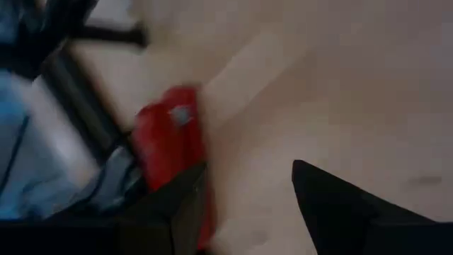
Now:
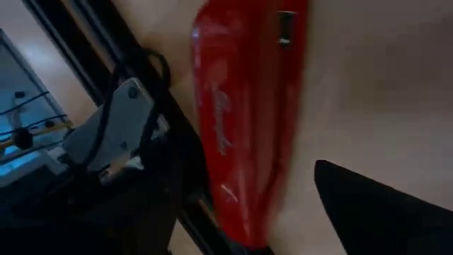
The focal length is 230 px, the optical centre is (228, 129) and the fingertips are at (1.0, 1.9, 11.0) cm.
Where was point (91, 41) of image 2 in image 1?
[92, 123]
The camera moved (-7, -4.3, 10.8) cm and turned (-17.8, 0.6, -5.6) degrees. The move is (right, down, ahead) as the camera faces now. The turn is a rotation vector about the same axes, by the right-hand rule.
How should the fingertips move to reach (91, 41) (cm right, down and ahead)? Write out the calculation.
Match in image 1: (92, 123)
Lens distortion: small
With the camera's turn undone = (92, 123) rotated by (17.8, -0.6, 5.6) degrees = (84, 33)
Parallax in y = 33 - 41 = -8 px, too small to triangulate
Depth by eye ~ 20.0 cm
Right of the camera ~ -12.0 cm
Down from the camera ~ -7.8 cm
Offset = (right, down, depth) - fingertips = (-12.0, -7.8, 20.0) - (1.0, 1.9, 11.0) = (-13.0, -9.7, 9.0) cm
Between the fingers? no
